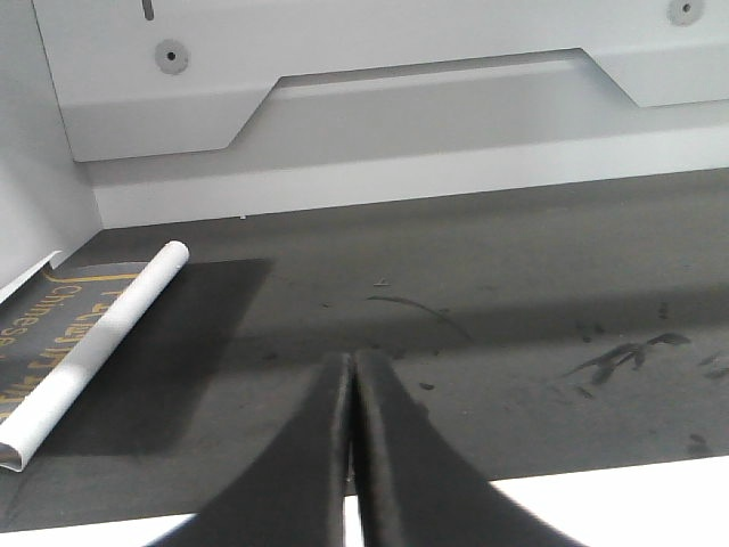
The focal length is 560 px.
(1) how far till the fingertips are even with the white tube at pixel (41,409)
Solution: 0.270 meters.
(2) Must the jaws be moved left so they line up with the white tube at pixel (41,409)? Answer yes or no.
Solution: Yes.
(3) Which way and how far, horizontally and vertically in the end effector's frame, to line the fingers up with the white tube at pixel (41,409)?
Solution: Left by 0.240 meters, down by 0.210 meters.
